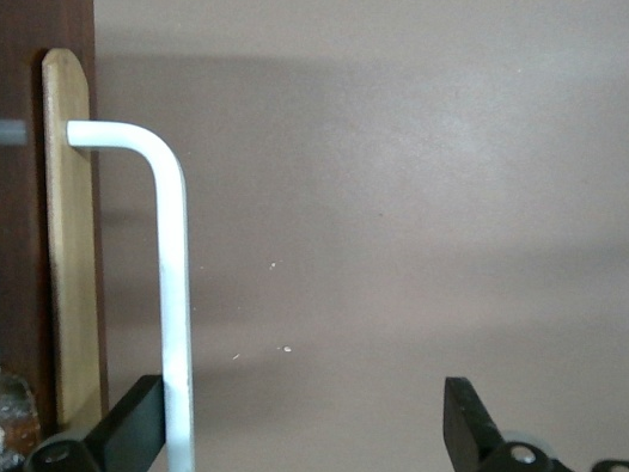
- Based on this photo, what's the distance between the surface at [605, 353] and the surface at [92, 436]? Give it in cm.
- around 34.0 centimetres
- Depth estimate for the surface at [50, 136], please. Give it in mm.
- around 136 millimetres
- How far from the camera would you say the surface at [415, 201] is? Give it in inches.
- around 12.1 inches
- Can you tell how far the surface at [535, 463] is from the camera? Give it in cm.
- around 10.1 centimetres
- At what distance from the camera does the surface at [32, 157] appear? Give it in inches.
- around 5.1 inches
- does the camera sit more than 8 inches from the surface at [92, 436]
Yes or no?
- no
